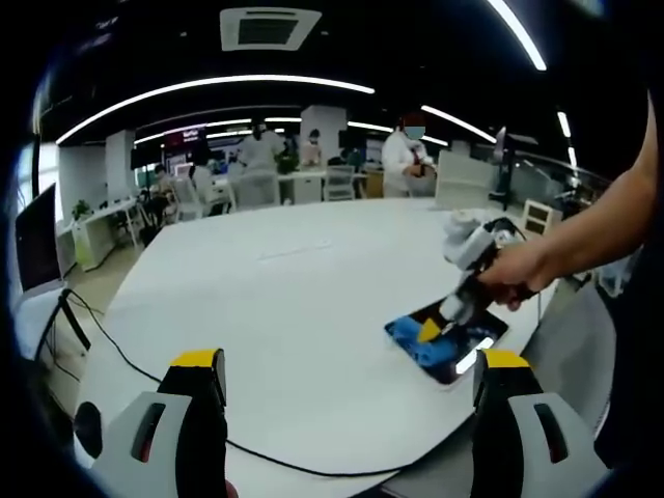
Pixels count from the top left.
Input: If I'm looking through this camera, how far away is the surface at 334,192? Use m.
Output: 3.334
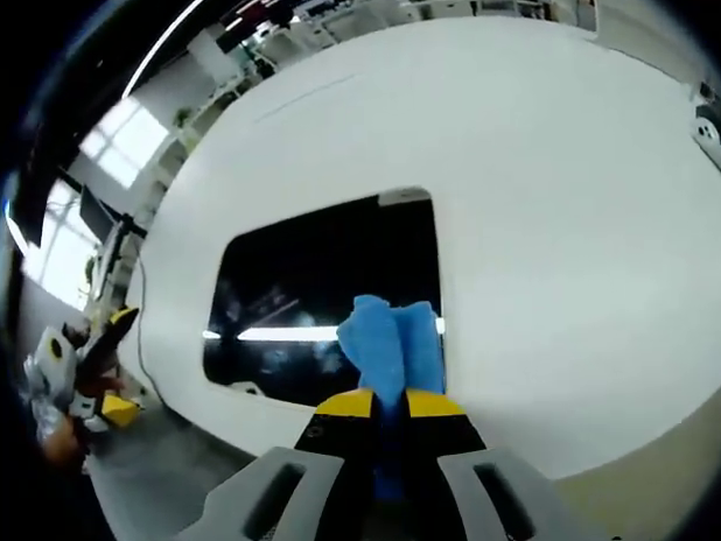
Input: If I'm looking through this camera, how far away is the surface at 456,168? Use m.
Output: 0.178
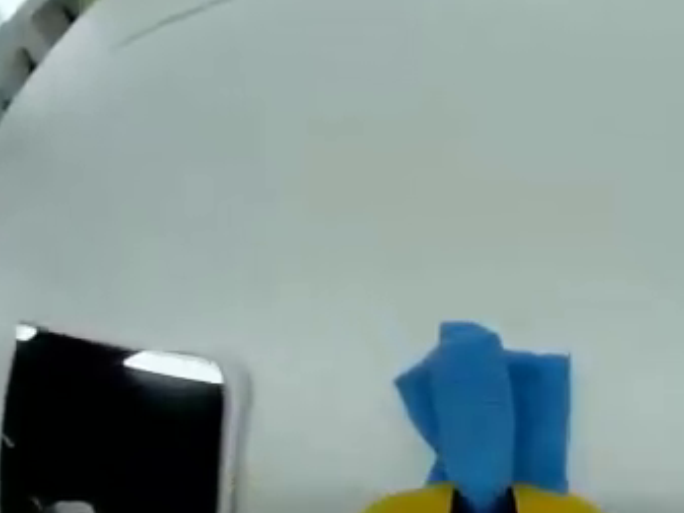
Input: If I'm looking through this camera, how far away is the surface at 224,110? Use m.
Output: 0.272
